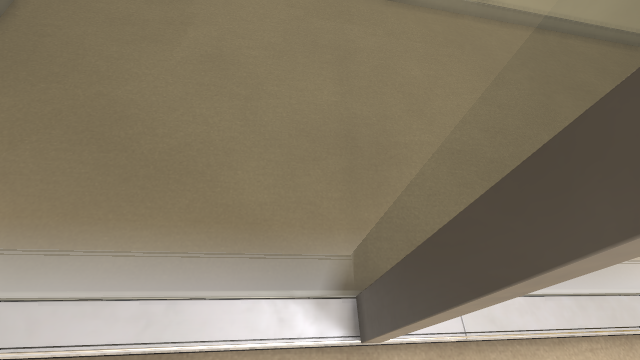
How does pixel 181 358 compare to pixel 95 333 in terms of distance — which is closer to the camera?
pixel 95 333

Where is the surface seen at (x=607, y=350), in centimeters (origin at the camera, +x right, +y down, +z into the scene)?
(64.4, 38.2, 72.6)

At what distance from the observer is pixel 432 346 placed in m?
0.654

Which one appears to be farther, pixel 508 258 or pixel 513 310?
pixel 513 310

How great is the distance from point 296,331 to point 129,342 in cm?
27.2

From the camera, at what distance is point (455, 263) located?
0.334 metres

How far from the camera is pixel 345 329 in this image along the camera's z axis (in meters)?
0.600

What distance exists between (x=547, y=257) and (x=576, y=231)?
1.17 inches

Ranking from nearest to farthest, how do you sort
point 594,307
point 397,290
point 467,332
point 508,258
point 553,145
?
point 553,145 → point 508,258 → point 397,290 → point 467,332 → point 594,307

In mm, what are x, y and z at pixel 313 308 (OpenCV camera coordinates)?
(-12, 241, 608)

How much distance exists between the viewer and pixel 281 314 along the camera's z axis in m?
0.591

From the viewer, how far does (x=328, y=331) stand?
59.2 cm

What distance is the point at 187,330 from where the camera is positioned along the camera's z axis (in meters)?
0.548

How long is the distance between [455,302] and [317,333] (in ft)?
1.085

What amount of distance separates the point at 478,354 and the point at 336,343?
12.27 inches

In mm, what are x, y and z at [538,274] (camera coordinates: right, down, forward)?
(161, 69, 238)

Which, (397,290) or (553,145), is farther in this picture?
(397,290)

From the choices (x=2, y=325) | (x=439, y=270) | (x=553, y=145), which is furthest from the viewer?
(x=2, y=325)

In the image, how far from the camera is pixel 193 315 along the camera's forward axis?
562 millimetres

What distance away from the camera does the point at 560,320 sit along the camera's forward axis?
27.46 inches

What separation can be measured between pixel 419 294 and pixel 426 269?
37 mm

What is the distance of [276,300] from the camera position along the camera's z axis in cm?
60.2

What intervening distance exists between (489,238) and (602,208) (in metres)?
0.100
